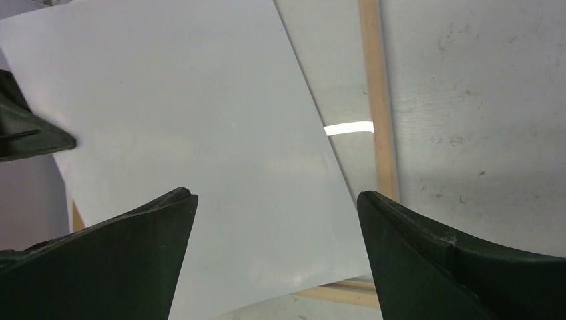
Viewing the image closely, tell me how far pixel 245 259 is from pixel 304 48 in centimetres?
28.2

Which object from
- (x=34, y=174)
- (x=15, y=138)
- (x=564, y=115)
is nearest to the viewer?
(x=564, y=115)

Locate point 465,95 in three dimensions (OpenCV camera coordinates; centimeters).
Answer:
(16.7, -5.8, 26.0)

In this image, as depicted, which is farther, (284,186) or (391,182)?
(284,186)

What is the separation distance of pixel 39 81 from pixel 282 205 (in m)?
0.318

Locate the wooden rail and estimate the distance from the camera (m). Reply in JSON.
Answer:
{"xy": [377, 100], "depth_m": 0.296}

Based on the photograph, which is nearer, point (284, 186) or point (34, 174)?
point (284, 186)

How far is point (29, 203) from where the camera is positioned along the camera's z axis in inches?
24.84

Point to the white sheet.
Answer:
[201, 113]

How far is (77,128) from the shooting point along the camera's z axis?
330 millimetres

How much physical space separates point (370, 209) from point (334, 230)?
8.33 inches

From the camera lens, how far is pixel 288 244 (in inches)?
14.33

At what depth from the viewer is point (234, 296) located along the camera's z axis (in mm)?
405

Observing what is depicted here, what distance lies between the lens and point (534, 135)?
0.778 ft

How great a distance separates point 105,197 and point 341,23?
333mm

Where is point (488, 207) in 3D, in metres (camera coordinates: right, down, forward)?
(0.186, 0.042, 0.256)

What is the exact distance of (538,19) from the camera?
232mm

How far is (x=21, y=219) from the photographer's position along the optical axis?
0.619m

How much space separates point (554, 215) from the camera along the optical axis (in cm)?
23.5
